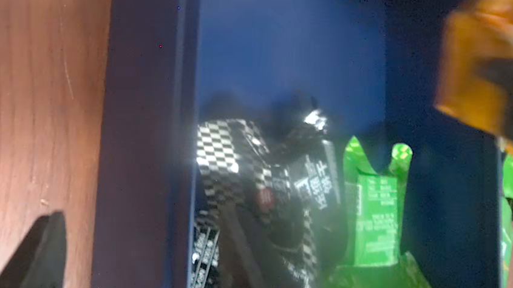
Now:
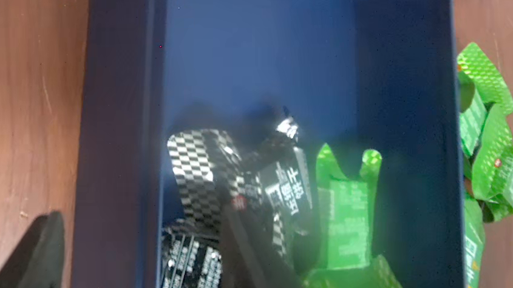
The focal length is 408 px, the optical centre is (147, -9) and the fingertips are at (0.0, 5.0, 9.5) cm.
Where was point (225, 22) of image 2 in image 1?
[254, 9]
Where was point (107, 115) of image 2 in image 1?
[133, 102]
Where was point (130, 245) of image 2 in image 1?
[158, 236]
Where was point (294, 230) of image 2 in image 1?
[321, 226]
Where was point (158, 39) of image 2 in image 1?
[193, 23]
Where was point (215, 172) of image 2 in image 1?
[241, 164]
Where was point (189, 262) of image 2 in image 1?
[214, 256]
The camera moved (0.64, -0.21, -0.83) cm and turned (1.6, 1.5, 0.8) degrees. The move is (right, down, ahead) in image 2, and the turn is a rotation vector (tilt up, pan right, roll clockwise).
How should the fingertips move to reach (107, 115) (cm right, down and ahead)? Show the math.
Match in image 1: (133, 102)
Lens distortion: small
Without the rotation = (133, 102) rotated by (-1.6, -1.5, -0.8) degrees = (124, 115)
Disparity in x = 124 − 107 = 17 px
Pixels from centre = 124 − 147 = -23 px
Depth = (focal length × move right − pixels from centre × move ahead) / disparity = (408 × 0.64 − (-23) × (-0.83)) / 17 = (261.12 − 19.09) / 17 = 242.03 / 17 = 14.2 cm
Right of the camera ≈ -1.4 cm
Down from the camera ≈ 4.0 cm
From the fingertips = (right, down, depth) − fingertips = (-1.4, 4.0, 14.2) − (0.0, 5.0, 9.5) = (-1.4, -1.0, 4.7) cm
Between the fingers? no
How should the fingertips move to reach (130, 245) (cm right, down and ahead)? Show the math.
Match in image 1: (158, 236)
Lens distortion: small
Without the rotation = (158, 236) rotated by (-1.6, -1.5, -0.8) degrees = (151, 252)
Disparity in x = 151 − 130 = 21 px
Pixels from centre = 151 − 147 = 4 px
Depth = (focal length × move right − pixels from centre × move ahead) / disparity = (408 × 0.64 − 4 × (-0.83)) / 21 = (261.12 − (-3.32)) / 21 = 264.44 / 21 = 12.6 cm
Right of the camera ≈ -0.5 cm
Down from the camera ≈ 7.3 cm
From the fingertips = (right, down, depth) − fingertips = (-0.5, 7.3, 12.6) − (0.0, 5.0, 9.5) = (-0.5, 2.3, 3.1) cm
Between the fingers? no
